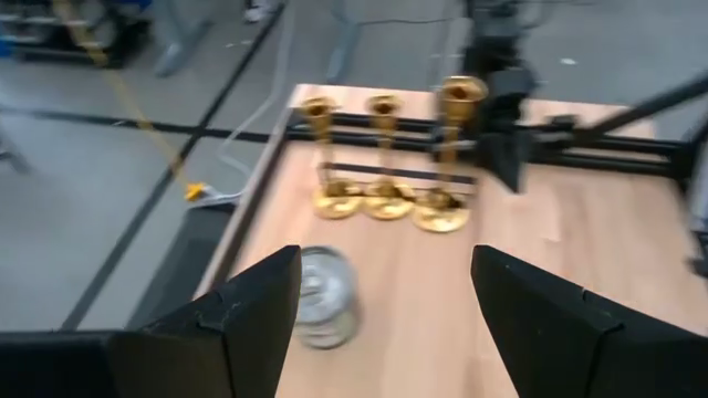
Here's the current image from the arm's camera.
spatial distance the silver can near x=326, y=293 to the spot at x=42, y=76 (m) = 3.27
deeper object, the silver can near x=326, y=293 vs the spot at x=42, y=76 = spot at x=42, y=76
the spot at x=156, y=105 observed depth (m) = 2.28
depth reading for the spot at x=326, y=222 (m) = 0.47
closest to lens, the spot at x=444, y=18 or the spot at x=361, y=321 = spot at x=361, y=321
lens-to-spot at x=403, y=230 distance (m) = 0.45
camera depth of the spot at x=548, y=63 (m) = 2.30
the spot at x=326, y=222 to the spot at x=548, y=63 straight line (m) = 2.42
